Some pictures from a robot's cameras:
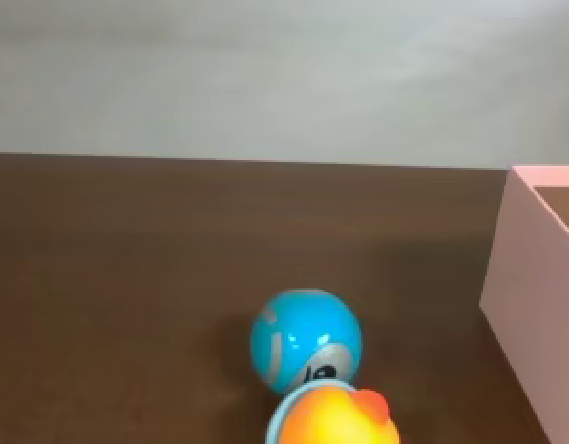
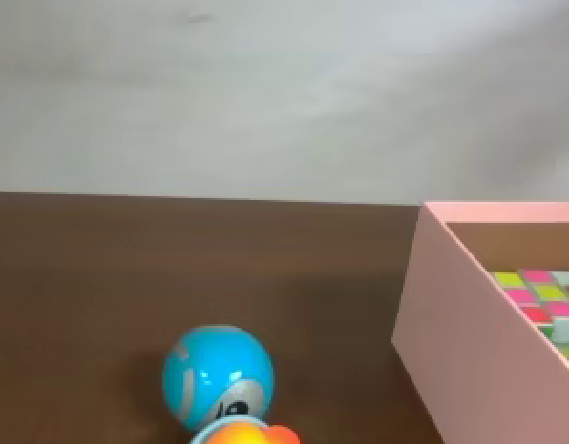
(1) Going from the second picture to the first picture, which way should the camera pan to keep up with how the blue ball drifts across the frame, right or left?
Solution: Right
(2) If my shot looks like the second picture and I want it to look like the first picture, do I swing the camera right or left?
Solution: Left
